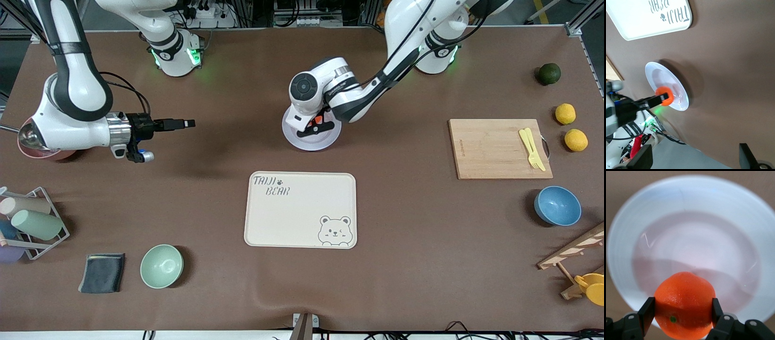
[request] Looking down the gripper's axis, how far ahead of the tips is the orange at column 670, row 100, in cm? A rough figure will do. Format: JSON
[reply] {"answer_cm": 38}
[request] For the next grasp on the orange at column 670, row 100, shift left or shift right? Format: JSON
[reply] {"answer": "left"}
